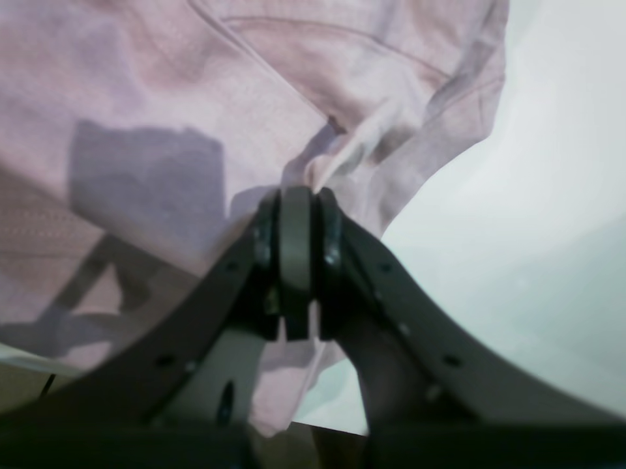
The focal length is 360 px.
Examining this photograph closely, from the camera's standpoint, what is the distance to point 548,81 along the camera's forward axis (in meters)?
0.17

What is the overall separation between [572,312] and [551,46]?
17.0 cm

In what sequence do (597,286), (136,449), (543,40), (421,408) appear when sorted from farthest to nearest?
(597,286) > (543,40) > (421,408) > (136,449)

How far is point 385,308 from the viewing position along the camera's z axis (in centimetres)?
6.9

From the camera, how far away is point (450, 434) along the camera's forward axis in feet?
0.12

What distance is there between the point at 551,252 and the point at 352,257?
0.592 ft

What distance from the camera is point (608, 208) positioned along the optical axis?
20.3 cm

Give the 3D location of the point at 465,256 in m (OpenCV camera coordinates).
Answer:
(0.086, 0.013, 0.197)

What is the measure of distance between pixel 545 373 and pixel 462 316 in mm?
99

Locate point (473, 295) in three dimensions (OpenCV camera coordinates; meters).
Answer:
(0.096, 0.037, 0.210)

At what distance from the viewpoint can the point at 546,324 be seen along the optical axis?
0.23 metres

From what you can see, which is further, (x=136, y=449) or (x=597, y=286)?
(x=597, y=286)

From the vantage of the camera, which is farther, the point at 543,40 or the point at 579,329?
the point at 579,329

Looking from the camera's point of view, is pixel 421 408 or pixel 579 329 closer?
pixel 421 408

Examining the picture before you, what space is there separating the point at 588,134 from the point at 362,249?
0.568ft

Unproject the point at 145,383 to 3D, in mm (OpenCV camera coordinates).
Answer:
(-25, 22, 55)

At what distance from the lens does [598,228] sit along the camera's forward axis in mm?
208

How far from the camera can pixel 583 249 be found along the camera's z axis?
8.35 inches

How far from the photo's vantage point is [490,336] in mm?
226

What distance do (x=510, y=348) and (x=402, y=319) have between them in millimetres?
213

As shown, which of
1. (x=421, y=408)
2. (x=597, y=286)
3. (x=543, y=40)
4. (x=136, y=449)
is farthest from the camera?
(x=597, y=286)

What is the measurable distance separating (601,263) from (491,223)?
0.311 ft

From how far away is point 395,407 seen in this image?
0.07 metres
